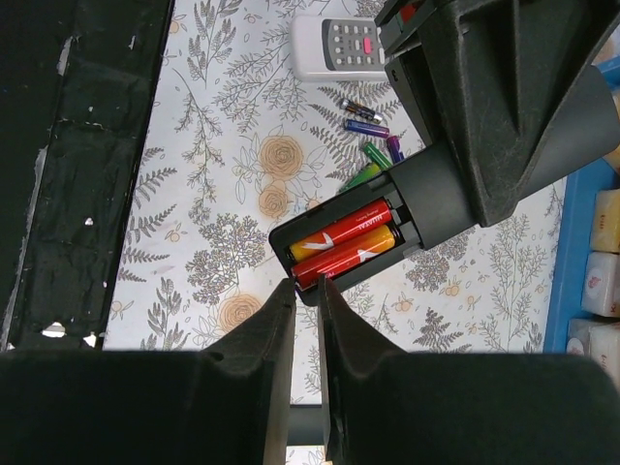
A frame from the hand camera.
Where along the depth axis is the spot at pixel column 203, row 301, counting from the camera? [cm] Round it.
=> 33 centimeters
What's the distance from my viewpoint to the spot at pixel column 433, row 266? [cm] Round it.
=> 39 centimeters
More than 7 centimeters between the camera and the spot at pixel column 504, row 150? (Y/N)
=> Y
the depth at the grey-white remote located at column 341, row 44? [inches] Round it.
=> 13 inches
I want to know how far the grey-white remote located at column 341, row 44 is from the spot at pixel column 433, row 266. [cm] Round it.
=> 23 centimeters
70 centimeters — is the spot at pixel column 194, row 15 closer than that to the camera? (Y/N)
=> Y
